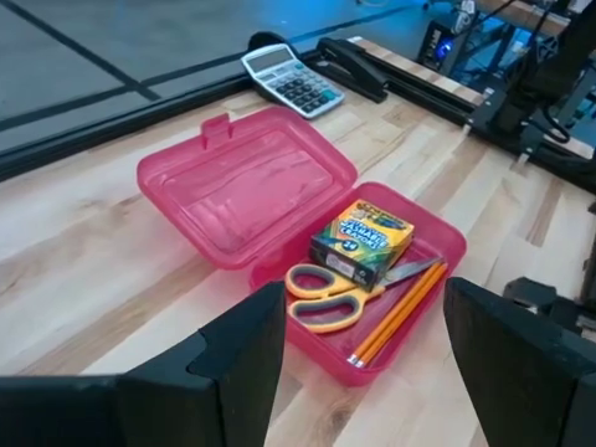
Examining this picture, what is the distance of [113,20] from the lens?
2891 millimetres

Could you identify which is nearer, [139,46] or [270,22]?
[139,46]

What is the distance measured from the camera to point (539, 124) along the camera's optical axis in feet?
2.19

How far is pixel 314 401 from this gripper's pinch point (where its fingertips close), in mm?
237

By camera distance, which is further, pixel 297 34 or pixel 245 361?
pixel 297 34

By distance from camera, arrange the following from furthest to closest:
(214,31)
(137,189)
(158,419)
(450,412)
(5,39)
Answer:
(214,31) > (5,39) > (137,189) > (450,412) > (158,419)

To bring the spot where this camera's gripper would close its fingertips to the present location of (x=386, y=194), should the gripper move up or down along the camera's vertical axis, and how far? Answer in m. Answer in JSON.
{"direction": "up", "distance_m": 0.054}

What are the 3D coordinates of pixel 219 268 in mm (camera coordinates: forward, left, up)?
(392, 75, -44)

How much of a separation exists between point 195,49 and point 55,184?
8.766ft

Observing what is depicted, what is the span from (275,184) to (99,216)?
0.592ft

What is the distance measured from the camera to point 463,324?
0.09m

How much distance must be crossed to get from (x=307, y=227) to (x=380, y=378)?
157mm

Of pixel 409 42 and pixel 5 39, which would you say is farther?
pixel 409 42

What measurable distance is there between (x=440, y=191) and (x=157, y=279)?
382 mm

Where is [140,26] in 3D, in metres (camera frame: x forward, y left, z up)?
(2.897, 1.093, 1.378)

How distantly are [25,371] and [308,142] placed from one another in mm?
352

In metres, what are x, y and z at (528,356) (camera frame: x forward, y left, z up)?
(0.065, -0.039, -0.023)

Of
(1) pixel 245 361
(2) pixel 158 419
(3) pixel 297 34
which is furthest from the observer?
(3) pixel 297 34

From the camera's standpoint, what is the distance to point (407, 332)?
14.24 inches

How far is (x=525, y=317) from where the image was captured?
0.08m

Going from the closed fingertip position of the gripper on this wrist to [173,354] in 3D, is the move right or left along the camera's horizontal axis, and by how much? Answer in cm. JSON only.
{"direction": "left", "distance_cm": 3.9}

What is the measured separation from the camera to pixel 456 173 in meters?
0.59

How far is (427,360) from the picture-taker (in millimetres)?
354

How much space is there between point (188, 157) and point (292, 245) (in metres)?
0.14

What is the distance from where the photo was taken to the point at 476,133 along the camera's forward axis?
682 mm

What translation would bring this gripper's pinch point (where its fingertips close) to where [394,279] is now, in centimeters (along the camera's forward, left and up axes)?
(29.5, -8.0, -3.7)

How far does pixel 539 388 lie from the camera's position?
0.06 m
